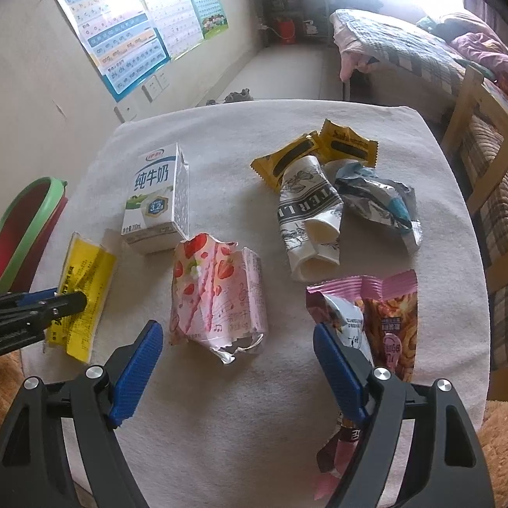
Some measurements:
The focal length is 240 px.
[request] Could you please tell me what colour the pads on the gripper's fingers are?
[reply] They are blue.
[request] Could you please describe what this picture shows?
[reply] A gripper is held over a cloth-covered table scattered with a carton and several wrappers, with a bed in the background.
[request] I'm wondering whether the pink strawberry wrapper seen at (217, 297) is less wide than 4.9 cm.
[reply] no
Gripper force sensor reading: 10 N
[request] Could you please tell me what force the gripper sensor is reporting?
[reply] The gripper force sensor is reporting 10 N.
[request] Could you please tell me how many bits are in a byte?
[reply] Eight bits.
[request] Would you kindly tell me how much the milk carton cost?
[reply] I'm sorry, but I can't tell the carton's price from this photo.
